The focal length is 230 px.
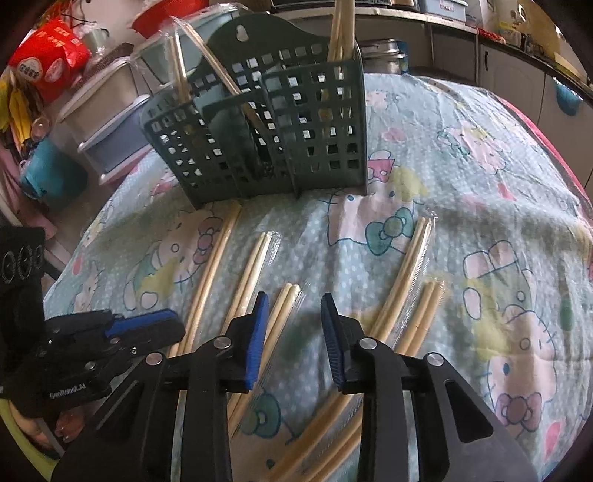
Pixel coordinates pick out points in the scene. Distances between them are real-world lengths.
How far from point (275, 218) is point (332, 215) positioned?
1.74 inches

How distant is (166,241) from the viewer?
197 mm

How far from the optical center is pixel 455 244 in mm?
127

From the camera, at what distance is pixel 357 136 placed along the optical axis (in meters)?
0.141

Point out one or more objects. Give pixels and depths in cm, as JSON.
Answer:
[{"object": "green holder", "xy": [289, 140], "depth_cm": 15.1}, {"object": "chopstick pairs", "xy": [407, 274], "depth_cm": 12.5}]

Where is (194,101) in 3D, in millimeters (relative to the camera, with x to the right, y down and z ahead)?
(-69, -99, 124)

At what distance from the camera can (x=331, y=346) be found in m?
0.090

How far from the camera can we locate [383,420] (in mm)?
42

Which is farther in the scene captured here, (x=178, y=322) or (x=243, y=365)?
(x=178, y=322)

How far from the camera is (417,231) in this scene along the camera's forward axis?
139 millimetres

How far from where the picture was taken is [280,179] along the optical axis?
0.603 ft

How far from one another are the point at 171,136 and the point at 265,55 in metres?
0.108

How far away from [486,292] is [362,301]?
84mm

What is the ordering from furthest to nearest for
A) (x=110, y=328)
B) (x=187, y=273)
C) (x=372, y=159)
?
1. (x=372, y=159)
2. (x=187, y=273)
3. (x=110, y=328)

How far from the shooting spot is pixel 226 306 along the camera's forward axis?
143 mm

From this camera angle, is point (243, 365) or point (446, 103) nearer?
point (243, 365)

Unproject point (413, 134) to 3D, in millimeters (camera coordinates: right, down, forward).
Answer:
(137, -126, 213)
